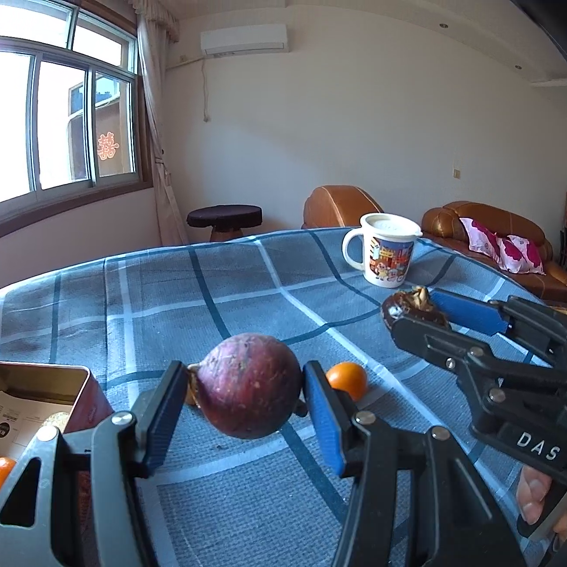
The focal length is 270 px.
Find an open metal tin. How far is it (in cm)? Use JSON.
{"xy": [29, 375], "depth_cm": 17.6}
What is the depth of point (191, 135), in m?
2.129
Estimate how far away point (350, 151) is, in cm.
200.9
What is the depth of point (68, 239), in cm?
123.8
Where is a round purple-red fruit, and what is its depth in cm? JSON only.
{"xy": [250, 391], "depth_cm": 10.1}
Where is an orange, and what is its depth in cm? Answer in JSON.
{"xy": [346, 380], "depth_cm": 18.3}
